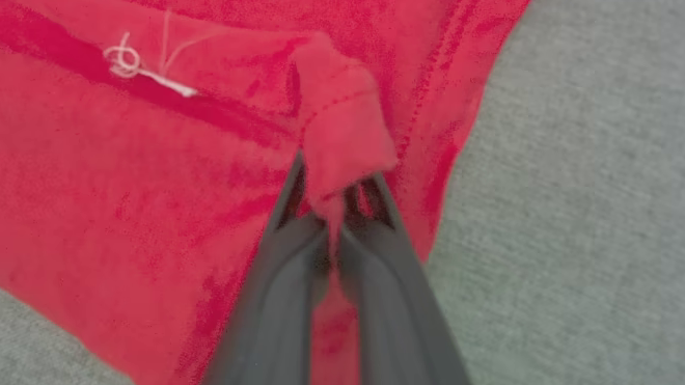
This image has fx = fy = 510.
> Is the point at (557, 128) in excess of 300 millimetres from the lens? Write 1 for yes and 0 for no.
0
> Based on this photo, what's the distance between the point at (557, 128) and the point at (674, 323)? Roughly is fine. Answer in a sentence.
The real-world distance between the point at (557, 128) and the point at (674, 323) is approximately 57 millimetres.
> Compute the depth of the point at (634, 217) in camera coordinates. Roughly is fine. Answer in a sentence.
From where the picture was taken, the point at (634, 217) is about 139 millimetres away.
> What distance separates the point at (682, 6) from the camera? Roughly is fine. Answer in a sentence.
The distance from the camera to the point at (682, 6) is 150 millimetres.
> Less than 99 millimetres from the camera: is that where the point at (32, 60) is? Write 1 for yes and 0 for no.
0
> Between the point at (32, 60) and the point at (82, 228), what's the distance? Roughly is fine. Answer in a sentence.
The actual distance between the point at (32, 60) and the point at (82, 228) is close to 52 millimetres.
> How far is the point at (634, 217) from the point at (682, 6)? Roughly is fine. Answer in a sentence.
The vector from the point at (634, 217) to the point at (682, 6) has a length of 68 millimetres.
